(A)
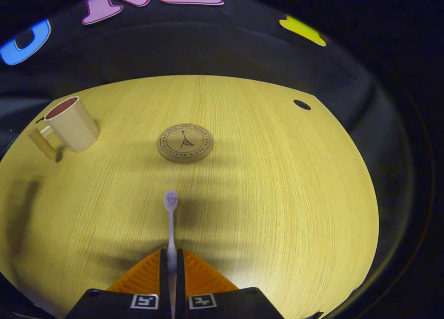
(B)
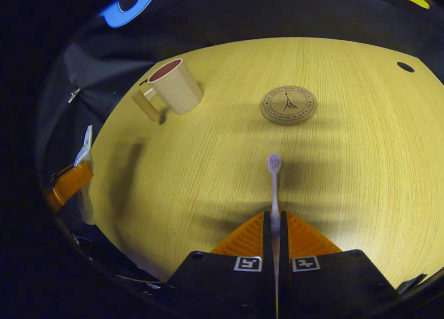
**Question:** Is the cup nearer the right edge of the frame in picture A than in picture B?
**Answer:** No.

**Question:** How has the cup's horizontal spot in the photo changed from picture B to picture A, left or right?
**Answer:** Left.

